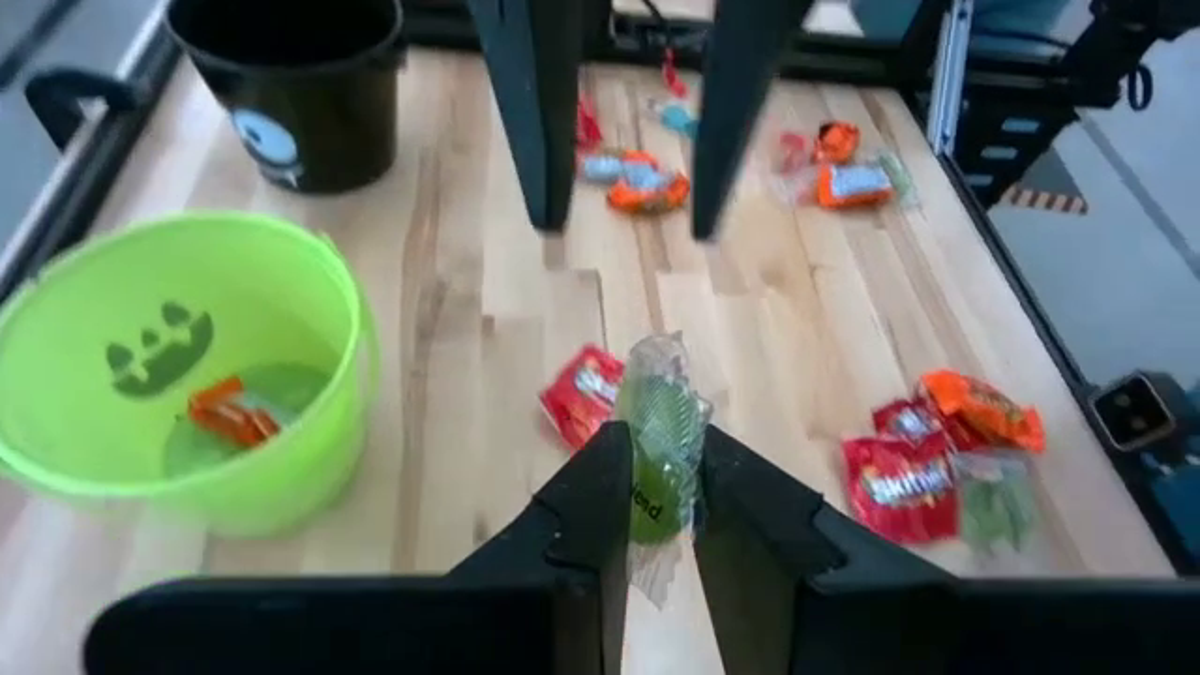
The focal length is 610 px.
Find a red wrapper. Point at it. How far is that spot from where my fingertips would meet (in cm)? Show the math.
Where the fingertips would meet: at (661, 449), depth ≈ 11.0 cm
Red wrapper: at (902, 480), depth ≈ 38.5 cm
Forward = object depth - fingertip depth = 38.5 - 11.0 = 27.5 cm
Right of the fingertips ≈ 17.9 cm
Down from the fingertips ≈ 6.9 cm
Distance = √(forward² + right² + down²) = √(27.5² + 17.9² + 6.9²) = 33.5 cm
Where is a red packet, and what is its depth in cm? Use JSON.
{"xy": [582, 394], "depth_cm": 39.7}
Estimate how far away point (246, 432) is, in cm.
33.5
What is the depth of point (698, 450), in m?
0.096
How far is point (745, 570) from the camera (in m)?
0.075
